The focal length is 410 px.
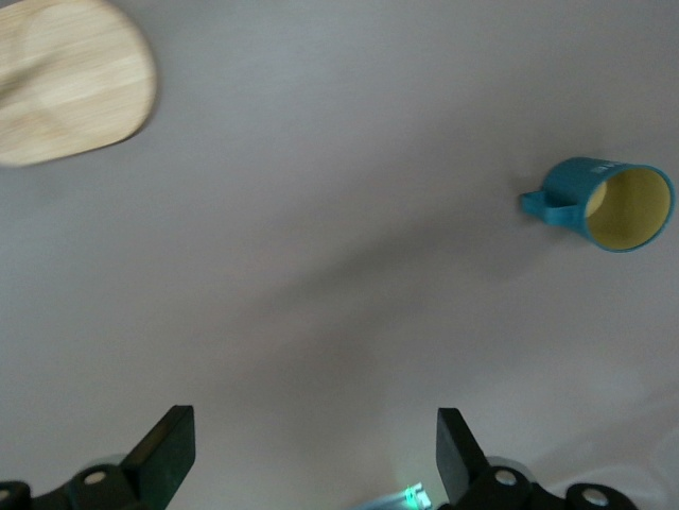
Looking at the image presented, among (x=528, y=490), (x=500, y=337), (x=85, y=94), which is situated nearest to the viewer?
(x=528, y=490)

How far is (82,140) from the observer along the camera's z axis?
0.423m

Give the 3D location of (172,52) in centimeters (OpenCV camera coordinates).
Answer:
(-16.9, -20.5, 40.4)

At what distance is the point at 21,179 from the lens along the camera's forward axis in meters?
0.442

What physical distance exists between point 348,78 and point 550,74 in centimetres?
20.6

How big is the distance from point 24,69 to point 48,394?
1.291 feet

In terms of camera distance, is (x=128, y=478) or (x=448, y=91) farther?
(x=448, y=91)

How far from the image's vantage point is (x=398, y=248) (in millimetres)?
475

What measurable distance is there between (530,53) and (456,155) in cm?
12.0

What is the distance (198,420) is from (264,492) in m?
0.153

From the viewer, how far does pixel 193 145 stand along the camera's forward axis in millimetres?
433

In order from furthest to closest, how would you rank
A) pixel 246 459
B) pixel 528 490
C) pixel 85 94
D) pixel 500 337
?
pixel 246 459 → pixel 500 337 → pixel 85 94 → pixel 528 490

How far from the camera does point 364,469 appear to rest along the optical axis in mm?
584

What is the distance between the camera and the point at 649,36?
1.335 feet

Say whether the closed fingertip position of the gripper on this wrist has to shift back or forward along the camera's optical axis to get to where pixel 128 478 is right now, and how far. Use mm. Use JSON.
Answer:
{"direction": "back", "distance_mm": 54}

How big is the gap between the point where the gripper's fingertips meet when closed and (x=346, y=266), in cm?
32.2

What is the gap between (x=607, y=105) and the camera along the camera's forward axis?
1.404 feet

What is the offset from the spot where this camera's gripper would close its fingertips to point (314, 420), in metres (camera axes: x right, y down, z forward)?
(-0.028, 0.155, 0.390)

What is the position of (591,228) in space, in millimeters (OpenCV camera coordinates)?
(264, -32, 433)

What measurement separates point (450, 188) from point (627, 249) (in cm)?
17.9

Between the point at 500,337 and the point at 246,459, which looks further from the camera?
the point at 246,459

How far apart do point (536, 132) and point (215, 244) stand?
37.3 centimetres

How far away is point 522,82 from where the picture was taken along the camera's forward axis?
1.374ft

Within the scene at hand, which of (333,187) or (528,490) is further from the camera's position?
(333,187)

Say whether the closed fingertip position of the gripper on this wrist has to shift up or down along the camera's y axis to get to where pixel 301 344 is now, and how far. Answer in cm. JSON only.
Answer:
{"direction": "down", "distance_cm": 4.4}

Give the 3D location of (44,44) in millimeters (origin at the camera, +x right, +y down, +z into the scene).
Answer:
(-286, -206, 391)

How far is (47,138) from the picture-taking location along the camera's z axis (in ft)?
1.385
